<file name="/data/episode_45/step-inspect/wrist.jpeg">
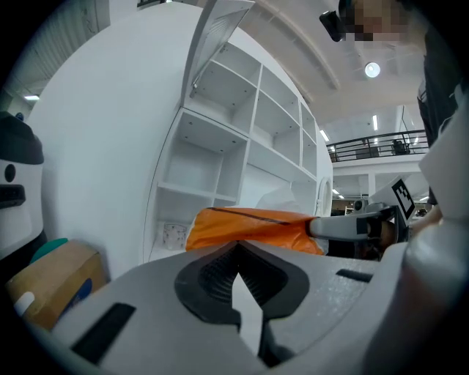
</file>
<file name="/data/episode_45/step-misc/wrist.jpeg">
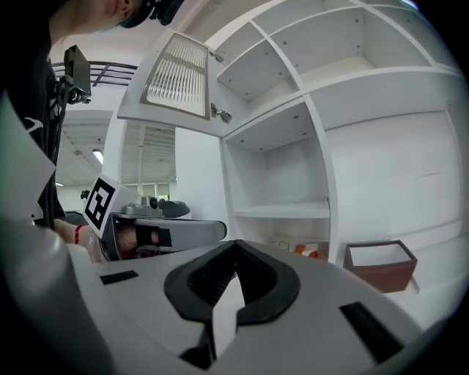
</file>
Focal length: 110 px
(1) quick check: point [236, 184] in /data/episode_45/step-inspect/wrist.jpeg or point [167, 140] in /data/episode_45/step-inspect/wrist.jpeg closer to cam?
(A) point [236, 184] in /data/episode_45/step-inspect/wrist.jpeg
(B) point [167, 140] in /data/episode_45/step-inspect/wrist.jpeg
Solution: B
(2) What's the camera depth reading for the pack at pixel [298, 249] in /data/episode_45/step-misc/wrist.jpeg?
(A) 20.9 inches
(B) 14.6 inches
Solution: B
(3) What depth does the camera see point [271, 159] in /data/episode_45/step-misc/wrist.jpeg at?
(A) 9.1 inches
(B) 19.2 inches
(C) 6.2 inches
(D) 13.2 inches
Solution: B
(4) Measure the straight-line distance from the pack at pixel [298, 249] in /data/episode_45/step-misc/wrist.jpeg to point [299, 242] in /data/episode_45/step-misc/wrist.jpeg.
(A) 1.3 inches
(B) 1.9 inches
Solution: B
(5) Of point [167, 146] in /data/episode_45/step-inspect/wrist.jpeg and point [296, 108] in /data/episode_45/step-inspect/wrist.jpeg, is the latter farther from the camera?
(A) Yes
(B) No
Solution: A
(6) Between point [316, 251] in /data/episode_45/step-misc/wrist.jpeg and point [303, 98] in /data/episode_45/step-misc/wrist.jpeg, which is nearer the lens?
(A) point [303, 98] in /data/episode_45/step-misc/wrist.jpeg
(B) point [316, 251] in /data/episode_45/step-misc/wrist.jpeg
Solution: A
